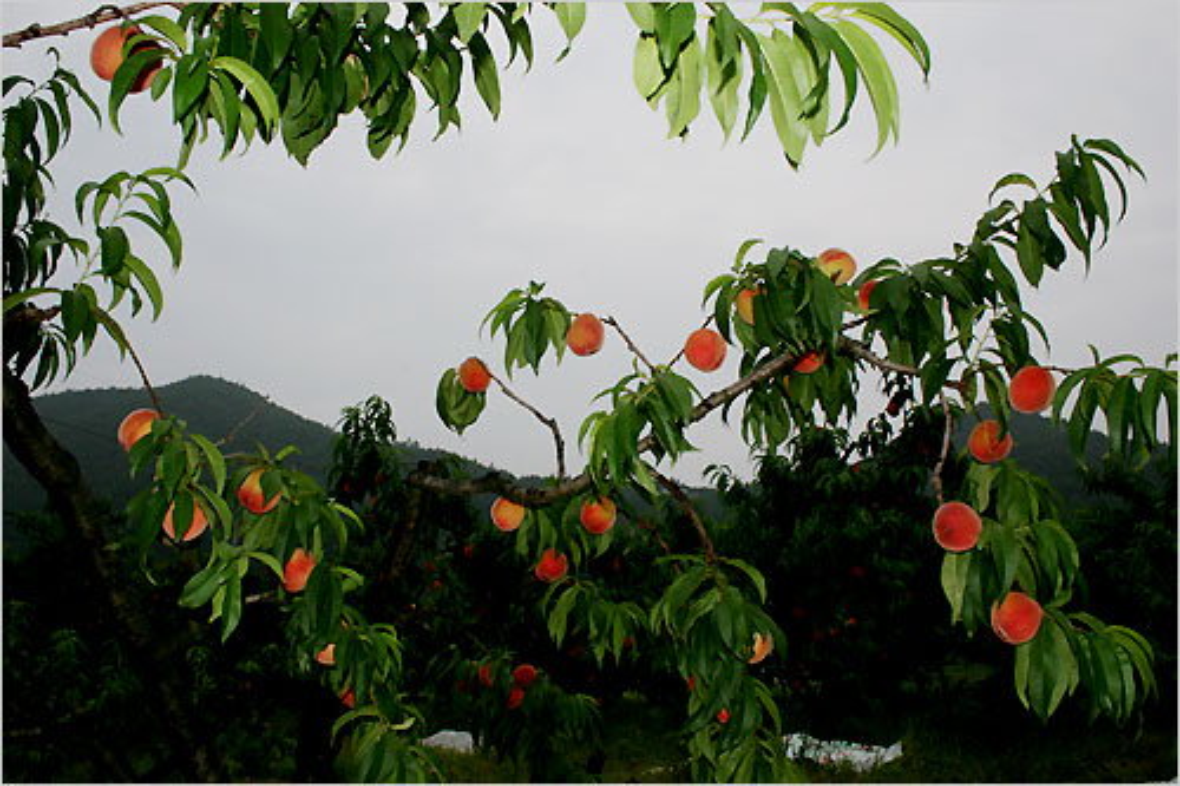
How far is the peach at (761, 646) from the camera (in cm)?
163.3
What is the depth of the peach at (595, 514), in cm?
160.4
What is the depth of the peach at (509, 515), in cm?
173.9
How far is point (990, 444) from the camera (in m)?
1.35
